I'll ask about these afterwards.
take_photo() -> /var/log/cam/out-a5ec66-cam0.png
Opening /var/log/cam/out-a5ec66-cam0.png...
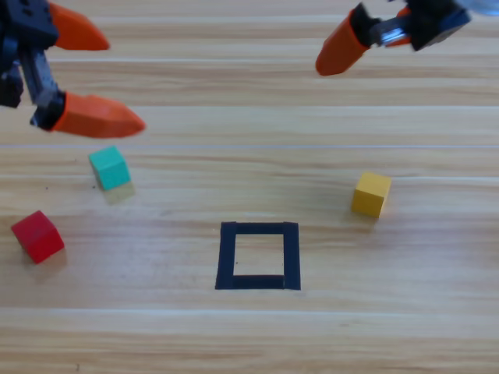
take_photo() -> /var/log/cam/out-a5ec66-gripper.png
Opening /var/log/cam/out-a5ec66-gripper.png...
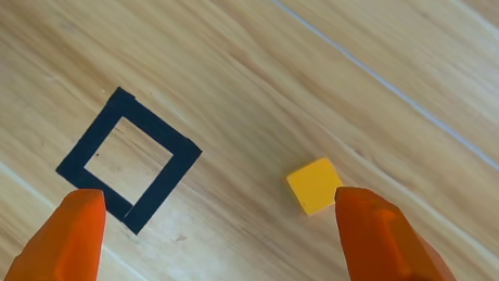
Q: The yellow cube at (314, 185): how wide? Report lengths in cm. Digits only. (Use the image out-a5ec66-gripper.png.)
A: 4
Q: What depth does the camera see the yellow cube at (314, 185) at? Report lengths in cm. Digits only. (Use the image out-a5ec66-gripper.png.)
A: 36
